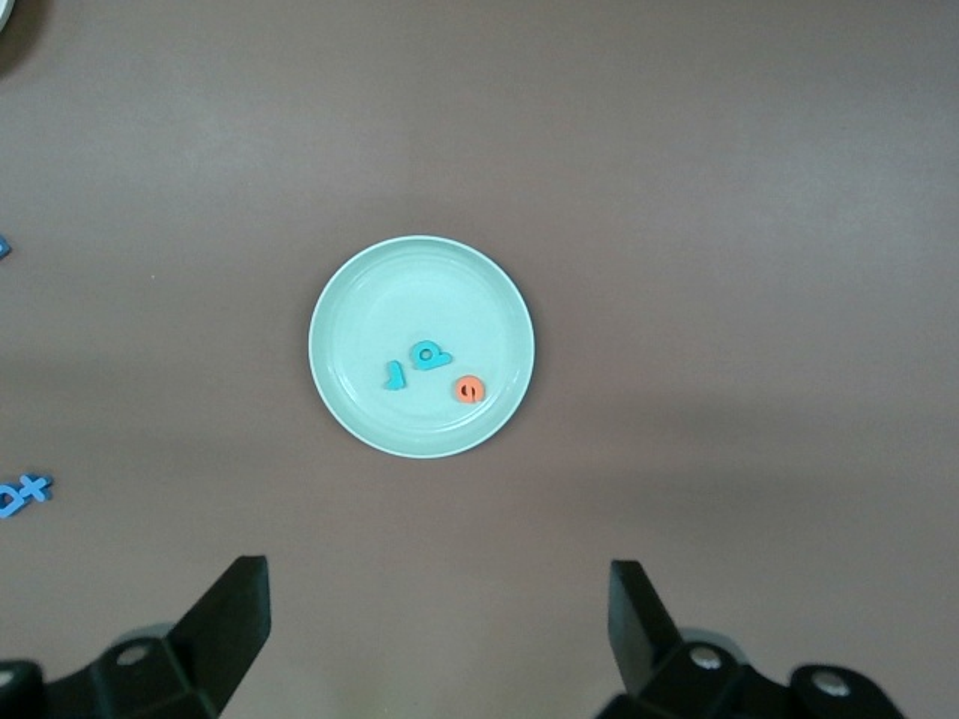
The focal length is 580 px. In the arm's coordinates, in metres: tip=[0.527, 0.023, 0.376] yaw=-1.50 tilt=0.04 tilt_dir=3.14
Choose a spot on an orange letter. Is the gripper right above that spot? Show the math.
Orange letter: at (469, 390)
Where the gripper would land: (468, 362)
Error right in the image: about 0.001 m
Error up in the image: about -0.025 m
Image right, in the arm's axes = (cos(yaw), sin(yaw)) = (cos(-1.50), sin(-1.50)) = (0.071, -0.997)
Image up, in the arm's axes = (-sin(yaw), cos(yaw)) = (0.997, 0.071)
Move = error right * image right + error up * image up = 0.001 * (0.071, -0.997) + (-0.025) * (0.997, 0.071) = (-0.025, -0.003) m
Goal = tip + move = (0.527, 0.023) + (-0.025, -0.003) = (0.502, 0.020) m
Distance to move = sqrt((-0.025)^2 + (-0.003)^2) = 0.025 m
Lined up (within 0.02 m)? 0.025 >= 0.02, so no
